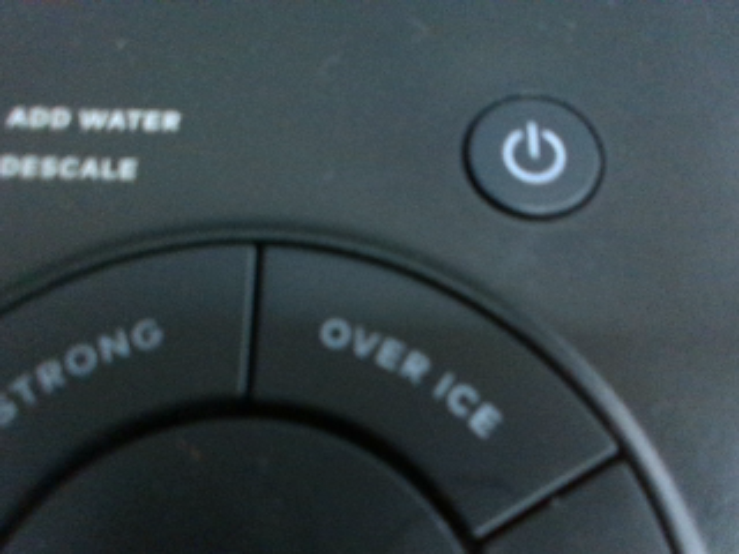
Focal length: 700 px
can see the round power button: Y
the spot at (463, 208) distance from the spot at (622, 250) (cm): 1.4
